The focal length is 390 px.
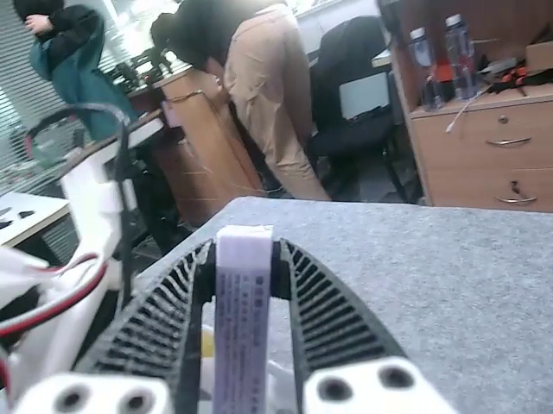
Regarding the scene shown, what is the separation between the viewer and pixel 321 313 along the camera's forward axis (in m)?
0.100

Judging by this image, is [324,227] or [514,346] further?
[324,227]

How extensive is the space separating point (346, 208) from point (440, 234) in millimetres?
154

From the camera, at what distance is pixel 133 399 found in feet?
0.237

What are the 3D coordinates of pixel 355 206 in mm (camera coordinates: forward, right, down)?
(571, 122, 6)

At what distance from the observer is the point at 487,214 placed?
44.7 centimetres

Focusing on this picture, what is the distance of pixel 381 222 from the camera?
50.8cm

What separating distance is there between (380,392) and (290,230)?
499 millimetres

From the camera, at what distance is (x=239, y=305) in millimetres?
124

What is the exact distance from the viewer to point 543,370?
27.5cm

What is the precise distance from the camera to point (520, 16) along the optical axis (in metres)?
0.984

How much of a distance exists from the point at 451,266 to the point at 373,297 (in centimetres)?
8.3

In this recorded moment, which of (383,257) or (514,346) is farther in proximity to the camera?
(383,257)

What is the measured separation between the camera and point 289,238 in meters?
0.558

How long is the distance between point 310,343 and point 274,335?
326 millimetres

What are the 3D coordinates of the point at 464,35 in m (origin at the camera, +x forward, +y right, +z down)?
(0.982, 0.481, -0.417)

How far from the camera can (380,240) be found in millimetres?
476

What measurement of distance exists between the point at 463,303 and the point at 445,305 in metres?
0.015

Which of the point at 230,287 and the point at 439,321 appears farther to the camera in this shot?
the point at 439,321

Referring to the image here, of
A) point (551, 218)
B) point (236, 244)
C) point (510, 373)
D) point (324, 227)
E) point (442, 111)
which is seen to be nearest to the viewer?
point (236, 244)

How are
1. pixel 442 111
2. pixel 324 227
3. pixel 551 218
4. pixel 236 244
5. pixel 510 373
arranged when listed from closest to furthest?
pixel 236 244 < pixel 510 373 < pixel 551 218 < pixel 324 227 < pixel 442 111

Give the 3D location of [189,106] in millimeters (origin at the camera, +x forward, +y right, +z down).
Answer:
(1680, -350, -413)

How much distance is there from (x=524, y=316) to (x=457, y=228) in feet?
0.459
